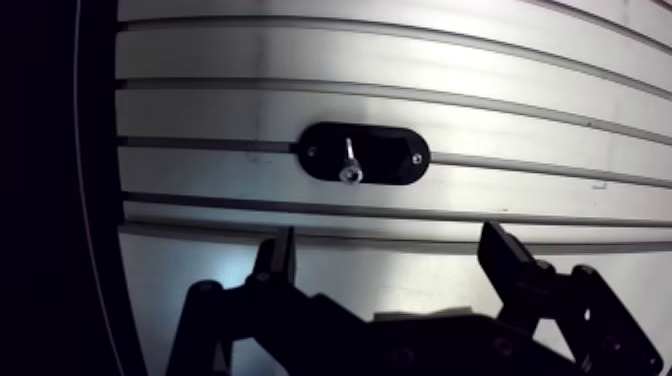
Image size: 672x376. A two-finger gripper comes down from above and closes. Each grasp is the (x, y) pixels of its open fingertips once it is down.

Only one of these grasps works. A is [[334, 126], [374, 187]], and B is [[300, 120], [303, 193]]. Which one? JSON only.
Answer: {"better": "A", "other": "slips"}

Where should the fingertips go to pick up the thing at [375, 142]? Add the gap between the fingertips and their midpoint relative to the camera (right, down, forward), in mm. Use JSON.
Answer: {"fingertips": [[359, 203], [362, 117]], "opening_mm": 64, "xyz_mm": [29, -22, 279]}

